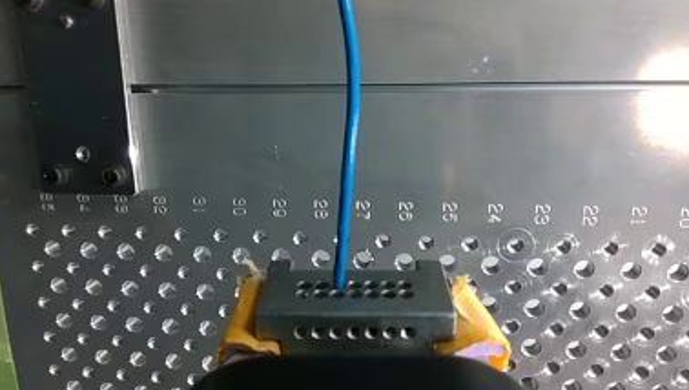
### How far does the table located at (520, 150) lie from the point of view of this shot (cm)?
23.9 centimeters.

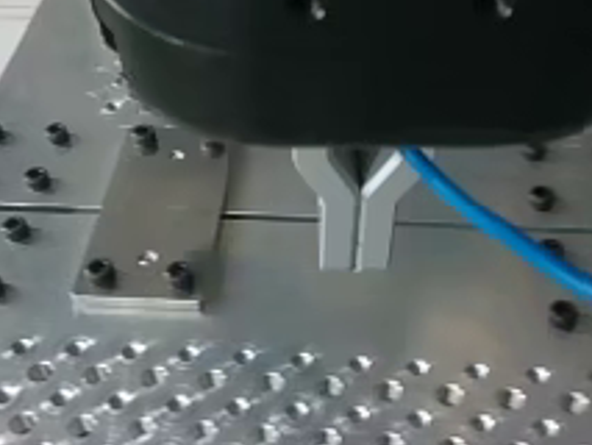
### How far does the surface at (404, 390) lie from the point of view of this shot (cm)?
28.4 centimeters.

